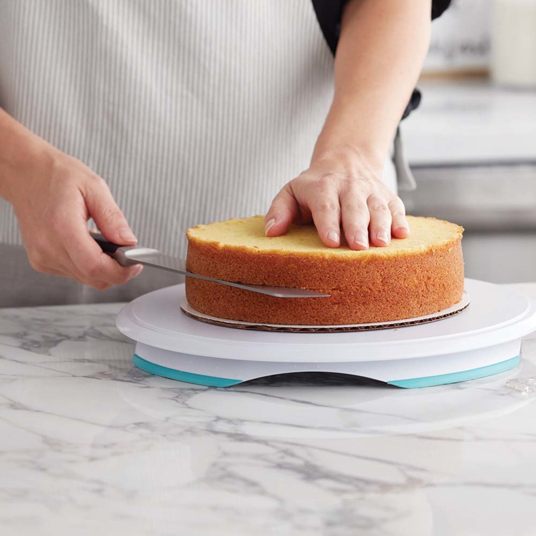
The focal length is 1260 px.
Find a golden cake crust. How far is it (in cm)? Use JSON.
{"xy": [327, 272], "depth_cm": 91.8}
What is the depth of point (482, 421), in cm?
83.7
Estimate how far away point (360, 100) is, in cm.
112.6
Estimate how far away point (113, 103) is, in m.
1.303
